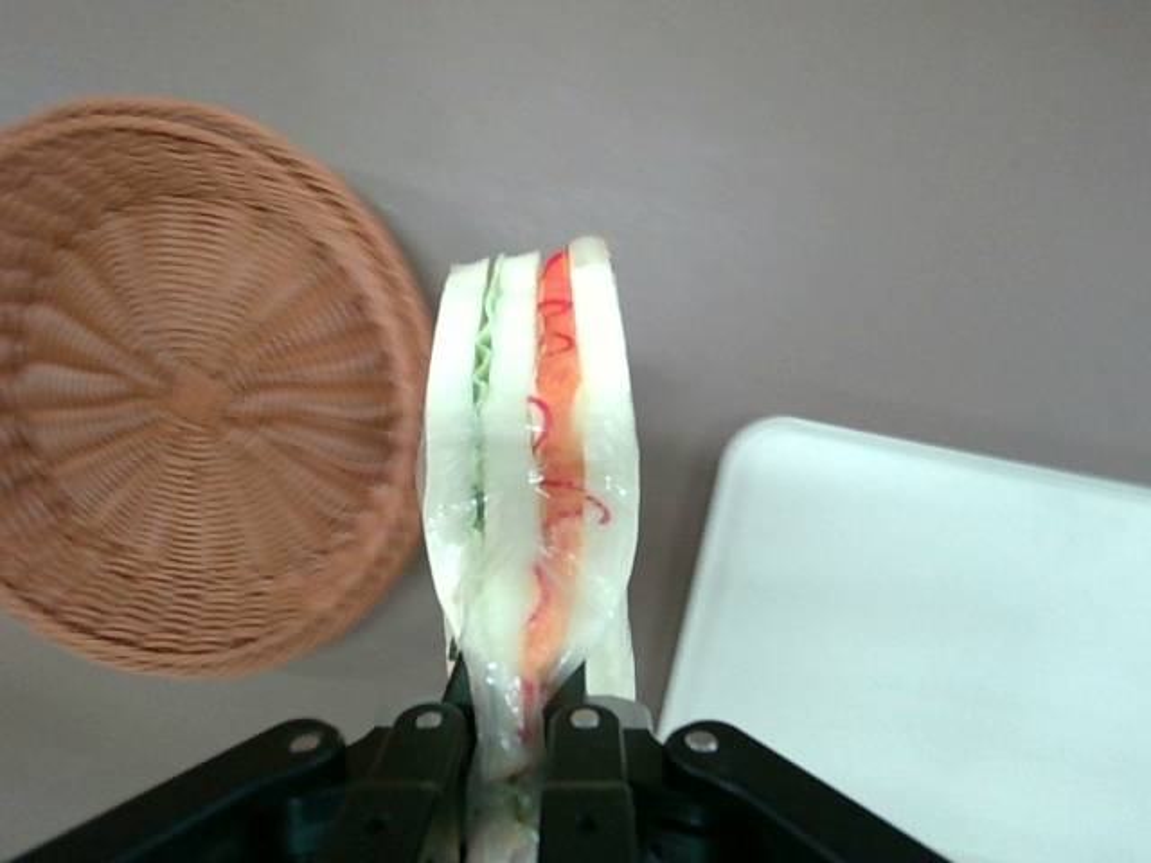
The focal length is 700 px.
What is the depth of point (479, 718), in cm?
12.7
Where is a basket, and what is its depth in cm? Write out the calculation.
Location: (182, 378)
Edge pixels: (215, 110), (215, 676)
Span in pixels = 676 − 110 = 566 px
Actual span ≈ 28.3 cm
Depth = focal length × actual span ÷ span in pixels = 700 × 28.3 ÷ 566 = 35.0 cm
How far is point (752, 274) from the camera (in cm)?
38.0
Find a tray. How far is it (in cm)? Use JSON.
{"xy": [918, 630], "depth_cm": 40.7}
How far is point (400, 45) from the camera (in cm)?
36.6
